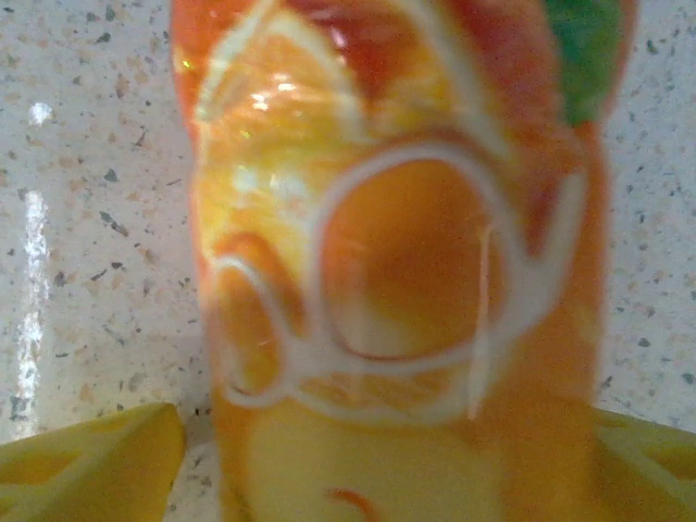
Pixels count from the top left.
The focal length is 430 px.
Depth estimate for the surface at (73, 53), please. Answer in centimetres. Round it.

9

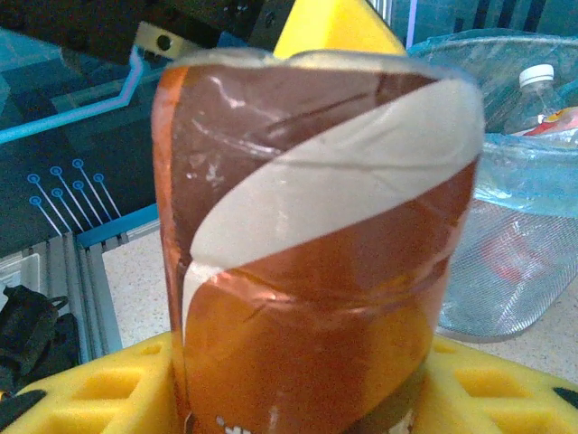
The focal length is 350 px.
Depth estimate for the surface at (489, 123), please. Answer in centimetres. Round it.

46

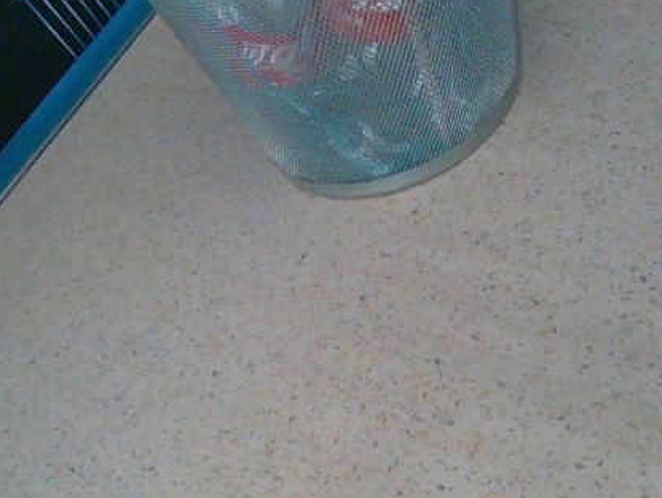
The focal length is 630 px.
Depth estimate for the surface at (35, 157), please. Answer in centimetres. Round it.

70

